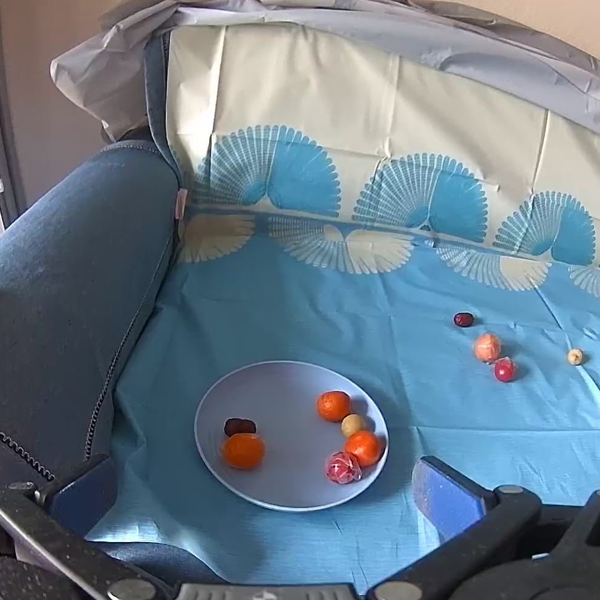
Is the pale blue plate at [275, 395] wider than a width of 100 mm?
Yep
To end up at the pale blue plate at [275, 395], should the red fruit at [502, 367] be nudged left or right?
Left
